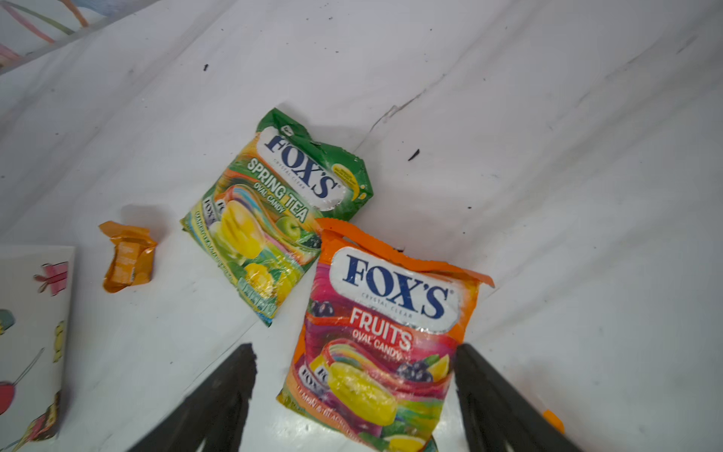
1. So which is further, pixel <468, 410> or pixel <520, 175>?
pixel <520, 175>
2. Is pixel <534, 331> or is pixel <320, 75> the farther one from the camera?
pixel <320, 75>
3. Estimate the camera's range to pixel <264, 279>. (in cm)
22.1 centimetres
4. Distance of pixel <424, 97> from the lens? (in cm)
22.8 centimetres
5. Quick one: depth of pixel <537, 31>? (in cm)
21.2 centimetres
